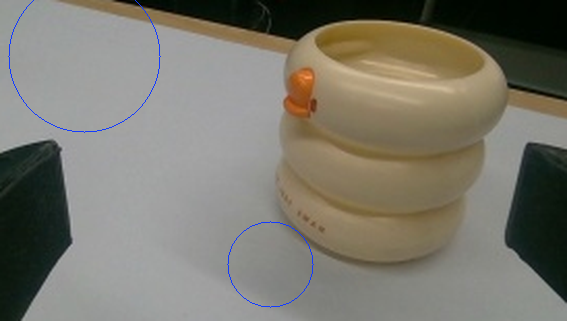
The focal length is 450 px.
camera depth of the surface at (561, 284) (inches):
3.2
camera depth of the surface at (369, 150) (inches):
7.7
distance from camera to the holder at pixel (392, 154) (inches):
7.7
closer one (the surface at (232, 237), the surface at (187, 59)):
surface at (232, 237)
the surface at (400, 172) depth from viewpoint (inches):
7.8
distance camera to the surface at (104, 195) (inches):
10.3
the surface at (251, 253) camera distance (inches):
9.2
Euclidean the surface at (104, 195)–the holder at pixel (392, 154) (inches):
6.6
